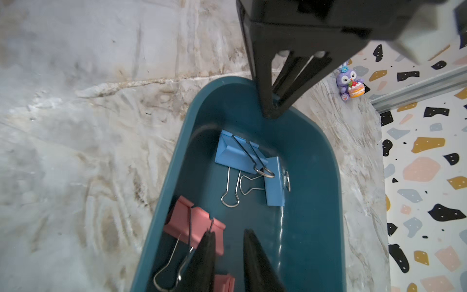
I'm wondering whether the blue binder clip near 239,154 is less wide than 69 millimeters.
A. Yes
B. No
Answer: A
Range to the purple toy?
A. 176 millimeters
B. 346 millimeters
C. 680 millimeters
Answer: B
